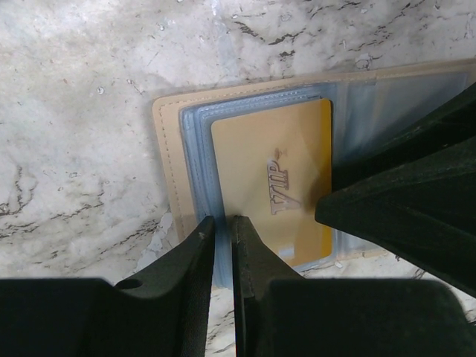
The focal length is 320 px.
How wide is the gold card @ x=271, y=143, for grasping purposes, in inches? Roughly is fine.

2

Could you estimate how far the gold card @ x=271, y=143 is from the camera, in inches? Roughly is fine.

6

